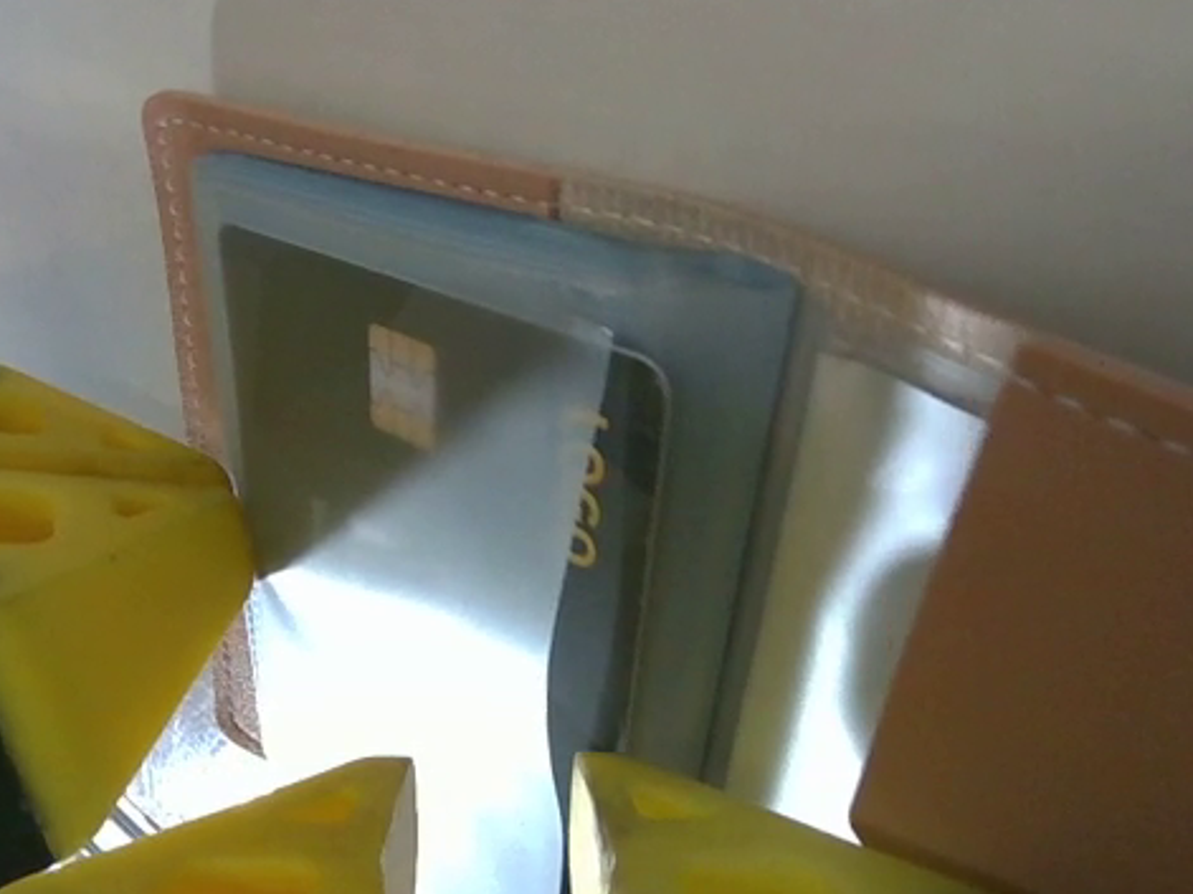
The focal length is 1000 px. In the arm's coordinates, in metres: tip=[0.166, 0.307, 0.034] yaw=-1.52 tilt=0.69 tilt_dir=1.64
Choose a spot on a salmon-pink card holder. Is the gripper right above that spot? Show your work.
Salmon-pink card holder: pixel (1095, 652)
Where the gripper would land: (554, 748)
Error right in the picture ≈ 0.041 m
Error up in the picture ≈ 0.032 m
Picture right, in the arm's axes = (cos(yaw), sin(yaw)) = (cos(-1.52), sin(-1.52)) = (0.051, -0.999)
Picture up, in the arm's axes = (-sin(yaw), cos(yaw)) = (0.999, 0.051)
Move = error right × picture right + error up × picture up = 0.041 × (0.051, -0.999) + 0.032 × (0.999, 0.051) = (0.034, -0.039) m
New position = tip + move = (0.166, 0.307) + (0.034, -0.039) = (0.200, 0.268) m
Distance to move = √(0.034² + (-0.039)²) = 0.052 m
Lined up (within 0.02 m)? 0.052 ≥ 0.02, so no
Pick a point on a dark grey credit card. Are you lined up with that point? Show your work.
Dark grey credit card: pixel (310, 373)
Where the gripper would land: (554, 748)
Error right in the picture ≈ -0.034 m
Error up in the picture ≈ 0.031 m
Picture right, in the arm's axes = (cos(yaw), sin(yaw)) = (cos(-1.52), sin(-1.52)) = (0.051, -0.999)
Picture up, in the arm's axes = (-sin(yaw), cos(yaw)) = (0.999, 0.051)
Move = error right × picture right + error up × picture up = -0.034 × (0.051, -0.999) + 0.031 × (0.999, 0.051) = (0.029, 0.036) m
New position = tip + move = (0.166, 0.307) + (0.029, 0.036) = (0.195, 0.343) m
Distance to move = √(0.029² + 0.036²) = 0.046 m
Lined up (within 0.02 m)? 0.046 ≥ 0.02, so no
